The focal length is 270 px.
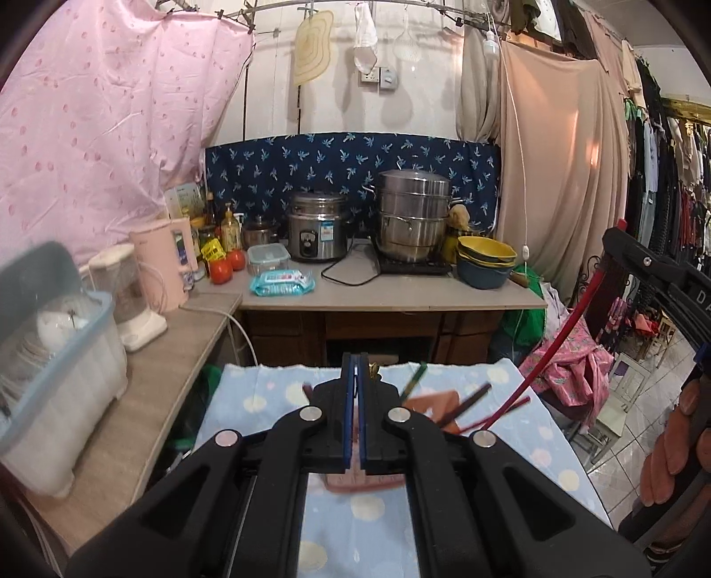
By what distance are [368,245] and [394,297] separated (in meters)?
0.509

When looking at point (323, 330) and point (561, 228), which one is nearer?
point (323, 330)

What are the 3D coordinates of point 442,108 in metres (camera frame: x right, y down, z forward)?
(0.452, -0.937, 1.145)

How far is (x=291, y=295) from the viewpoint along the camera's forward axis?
0.830 meters

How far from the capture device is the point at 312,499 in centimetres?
30.6

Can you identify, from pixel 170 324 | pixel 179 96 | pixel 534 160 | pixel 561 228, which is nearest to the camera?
pixel 170 324

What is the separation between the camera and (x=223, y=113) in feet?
3.530

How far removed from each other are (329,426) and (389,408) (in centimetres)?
2.2

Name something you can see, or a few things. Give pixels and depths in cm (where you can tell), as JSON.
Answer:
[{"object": "back counter", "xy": [400, 298], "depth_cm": 84.9}, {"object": "dish tub", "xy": [58, 356]}, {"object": "wooden side shelf", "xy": [178, 356], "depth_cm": 49.9}, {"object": "dotted blue tablecloth", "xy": [267, 391], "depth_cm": 49.3}, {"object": "holder", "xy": [431, 400], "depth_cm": 34.8}, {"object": "pink kettle", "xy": [165, 262], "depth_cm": 60.9}]

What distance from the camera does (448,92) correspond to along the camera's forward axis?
3.618 feet

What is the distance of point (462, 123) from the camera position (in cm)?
115.3

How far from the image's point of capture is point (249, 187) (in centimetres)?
119.6

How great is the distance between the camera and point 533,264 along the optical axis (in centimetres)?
131.6

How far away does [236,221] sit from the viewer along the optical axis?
3.626 feet

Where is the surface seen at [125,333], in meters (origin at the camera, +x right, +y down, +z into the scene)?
(-0.559, 0.109, 0.483)

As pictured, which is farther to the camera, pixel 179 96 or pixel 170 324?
pixel 179 96

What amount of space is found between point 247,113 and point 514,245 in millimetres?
1492

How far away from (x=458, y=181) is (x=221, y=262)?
111.0 centimetres
